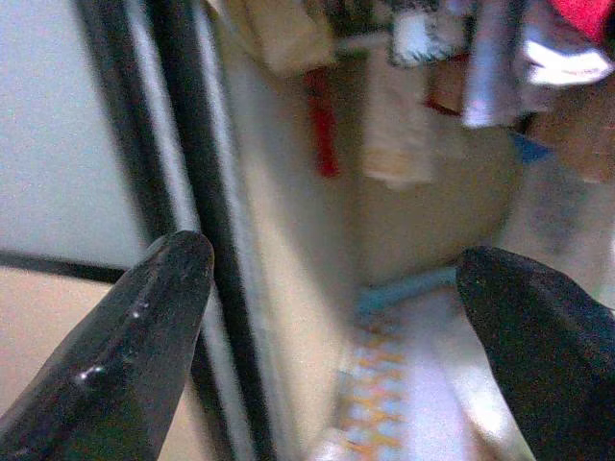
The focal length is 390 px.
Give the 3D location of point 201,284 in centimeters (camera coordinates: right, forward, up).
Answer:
(-2.4, 8.6, -1.2)

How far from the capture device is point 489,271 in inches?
3.39

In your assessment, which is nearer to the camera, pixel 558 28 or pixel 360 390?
pixel 558 28

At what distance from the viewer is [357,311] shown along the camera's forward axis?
88.0 cm

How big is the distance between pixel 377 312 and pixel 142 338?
83.1 centimetres

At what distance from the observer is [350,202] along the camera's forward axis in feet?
2.55

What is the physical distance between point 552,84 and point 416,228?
0.63 m

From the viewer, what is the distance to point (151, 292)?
0.07 metres

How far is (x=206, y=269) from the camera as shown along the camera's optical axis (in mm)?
90

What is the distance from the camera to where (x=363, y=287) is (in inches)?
35.99

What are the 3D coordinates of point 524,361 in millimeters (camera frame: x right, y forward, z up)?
(41, 74, -25)

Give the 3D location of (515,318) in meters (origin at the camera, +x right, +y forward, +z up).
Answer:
(0.041, 0.076, -0.018)

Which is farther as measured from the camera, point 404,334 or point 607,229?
point 404,334

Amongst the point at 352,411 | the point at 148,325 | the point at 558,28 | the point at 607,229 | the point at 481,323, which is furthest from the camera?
the point at 352,411

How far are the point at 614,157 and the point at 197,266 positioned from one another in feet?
0.88

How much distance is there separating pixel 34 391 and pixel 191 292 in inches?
1.25

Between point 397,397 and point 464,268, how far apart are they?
67.5cm

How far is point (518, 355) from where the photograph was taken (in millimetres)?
76

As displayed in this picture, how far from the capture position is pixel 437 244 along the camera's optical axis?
84.2 centimetres

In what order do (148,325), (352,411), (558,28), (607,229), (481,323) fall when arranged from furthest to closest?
(352,411)
(607,229)
(558,28)
(481,323)
(148,325)

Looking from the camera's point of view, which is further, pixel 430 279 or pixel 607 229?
pixel 430 279

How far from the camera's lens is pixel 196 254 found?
0.280 feet
